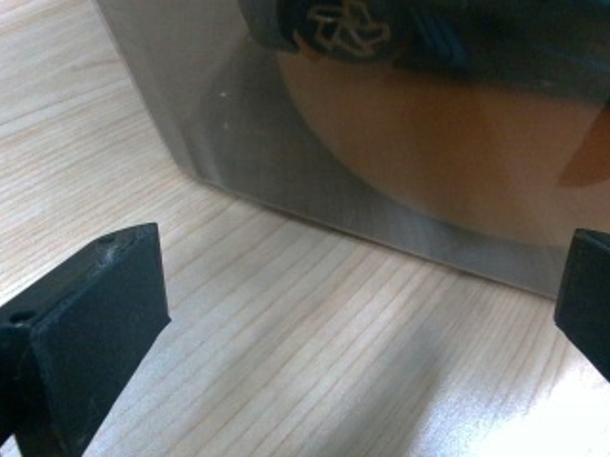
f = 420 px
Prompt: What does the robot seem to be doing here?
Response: It seems to be moving its open gripper near a packaged item, perhaps to pick it up or after letting it go.

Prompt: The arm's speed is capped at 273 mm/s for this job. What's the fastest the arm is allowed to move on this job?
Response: The arm may move at up to 273 mm/s.

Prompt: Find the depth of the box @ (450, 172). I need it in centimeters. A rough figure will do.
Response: 9 cm

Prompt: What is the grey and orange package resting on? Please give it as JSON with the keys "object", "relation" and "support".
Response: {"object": "grey and orange package", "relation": "on", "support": "light wood-grain surface"}

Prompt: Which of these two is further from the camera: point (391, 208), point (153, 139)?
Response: Point (153, 139)

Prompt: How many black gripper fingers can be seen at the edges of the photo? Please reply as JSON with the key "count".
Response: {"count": 2}

